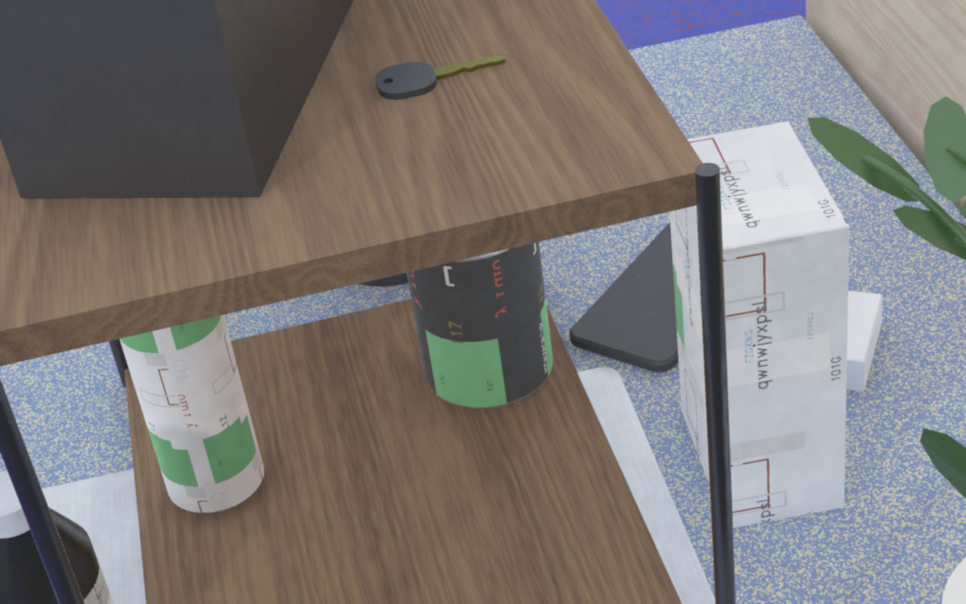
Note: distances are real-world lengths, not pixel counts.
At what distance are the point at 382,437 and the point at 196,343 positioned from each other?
0.143 m

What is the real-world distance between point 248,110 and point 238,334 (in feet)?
1.551

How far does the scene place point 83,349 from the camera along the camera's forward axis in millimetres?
1051

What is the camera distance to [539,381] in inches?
36.98

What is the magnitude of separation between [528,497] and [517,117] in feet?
1.007

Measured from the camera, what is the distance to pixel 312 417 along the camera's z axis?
3.118ft

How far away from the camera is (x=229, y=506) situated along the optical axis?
890 mm

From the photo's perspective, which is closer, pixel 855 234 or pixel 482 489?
pixel 482 489

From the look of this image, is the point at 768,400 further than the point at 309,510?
No

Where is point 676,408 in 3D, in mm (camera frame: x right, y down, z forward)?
(109, 60, 941)

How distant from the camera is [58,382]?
102.7cm

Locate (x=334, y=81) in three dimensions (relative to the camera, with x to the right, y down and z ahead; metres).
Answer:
(-0.059, -0.087, 0.662)

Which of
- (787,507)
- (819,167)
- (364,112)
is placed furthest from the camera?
(819,167)

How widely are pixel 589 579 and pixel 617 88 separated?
292 millimetres

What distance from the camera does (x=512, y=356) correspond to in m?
0.916

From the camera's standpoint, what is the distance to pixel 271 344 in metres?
1.009

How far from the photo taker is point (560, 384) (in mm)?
948
